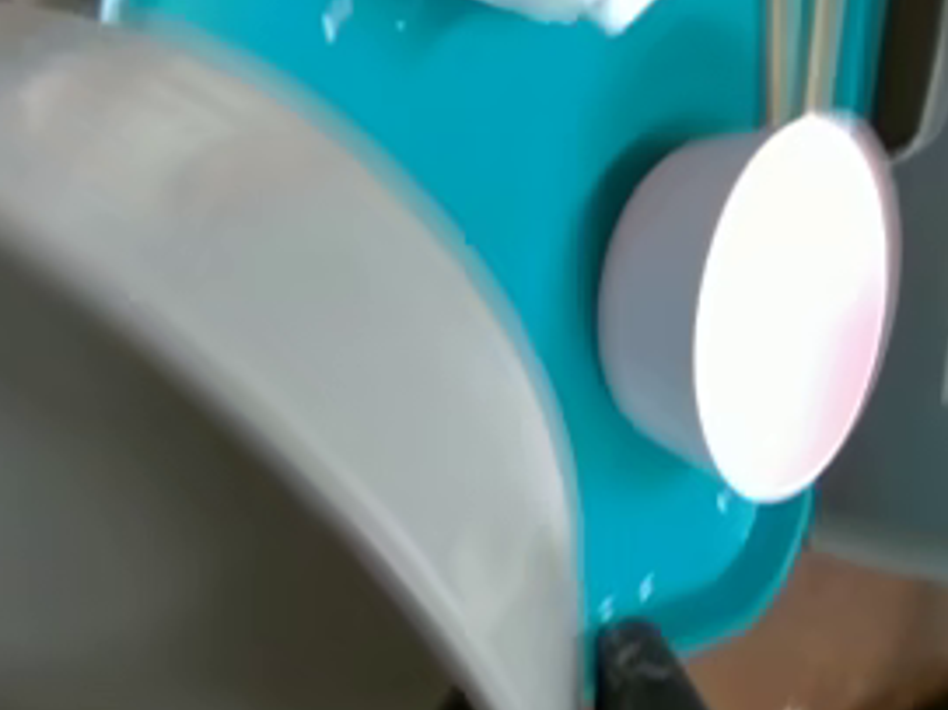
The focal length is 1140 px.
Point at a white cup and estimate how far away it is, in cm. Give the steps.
Position in the image: (753, 246)
Endpoints: (710, 466), (782, 127)
Apparent size = sqrt((782 - 710)^2 + (466 - 127)^2) = 347 px
True size ≈ 10.4 cm
Depth = focal length * true size / apparent size = 1140 * 10.4 / 347 = 34.2 cm
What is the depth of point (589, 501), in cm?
36.0
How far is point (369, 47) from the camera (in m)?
0.271
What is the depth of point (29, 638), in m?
0.130
